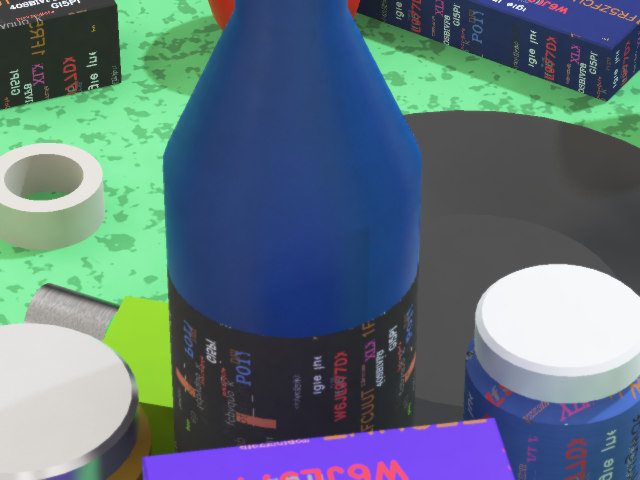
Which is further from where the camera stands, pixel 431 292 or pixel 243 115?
pixel 431 292

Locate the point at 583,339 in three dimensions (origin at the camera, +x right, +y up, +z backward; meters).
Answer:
(0.082, -0.031, -0.793)

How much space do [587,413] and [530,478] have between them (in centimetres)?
3.1

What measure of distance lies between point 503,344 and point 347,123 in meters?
0.115

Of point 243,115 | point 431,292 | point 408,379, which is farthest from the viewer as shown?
point 431,292

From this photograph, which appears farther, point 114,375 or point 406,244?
point 114,375

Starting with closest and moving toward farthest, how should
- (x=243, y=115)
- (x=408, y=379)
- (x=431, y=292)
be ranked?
(x=243, y=115) → (x=408, y=379) → (x=431, y=292)

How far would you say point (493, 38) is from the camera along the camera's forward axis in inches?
43.76

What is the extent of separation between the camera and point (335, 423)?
0.758 metres

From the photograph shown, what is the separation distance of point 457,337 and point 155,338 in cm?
13.4

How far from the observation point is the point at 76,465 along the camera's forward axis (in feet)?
2.521

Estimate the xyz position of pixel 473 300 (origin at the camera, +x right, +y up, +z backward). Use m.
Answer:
(0.059, -0.023, -0.980)

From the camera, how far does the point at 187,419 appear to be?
30.65 inches

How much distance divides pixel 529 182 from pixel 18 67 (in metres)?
0.225

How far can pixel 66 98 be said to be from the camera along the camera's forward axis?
3.597 feet

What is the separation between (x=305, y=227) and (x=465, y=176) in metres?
0.328

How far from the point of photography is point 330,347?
0.739 meters

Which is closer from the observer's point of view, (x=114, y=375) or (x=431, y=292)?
(x=114, y=375)

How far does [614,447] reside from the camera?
31.62 inches

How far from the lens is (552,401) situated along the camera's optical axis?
0.789 m

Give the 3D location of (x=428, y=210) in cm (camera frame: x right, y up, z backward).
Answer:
(4.4, 1.2, -102.4)

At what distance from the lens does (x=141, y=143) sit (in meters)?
1.070

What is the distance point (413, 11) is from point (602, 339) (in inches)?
14.39
